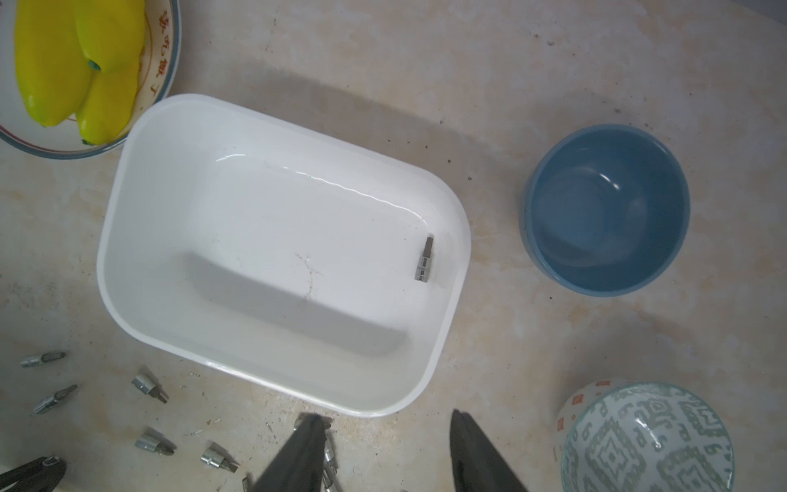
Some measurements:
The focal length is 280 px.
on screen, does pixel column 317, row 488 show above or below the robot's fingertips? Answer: below
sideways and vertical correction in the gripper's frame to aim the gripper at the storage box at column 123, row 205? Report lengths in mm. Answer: 182 mm to the left and 34 mm up
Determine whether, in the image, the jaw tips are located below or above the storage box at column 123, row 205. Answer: below
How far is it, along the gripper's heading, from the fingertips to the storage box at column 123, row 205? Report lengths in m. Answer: about 0.118 m
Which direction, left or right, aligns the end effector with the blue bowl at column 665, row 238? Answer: right
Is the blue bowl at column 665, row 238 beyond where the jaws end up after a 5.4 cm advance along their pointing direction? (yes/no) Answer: yes
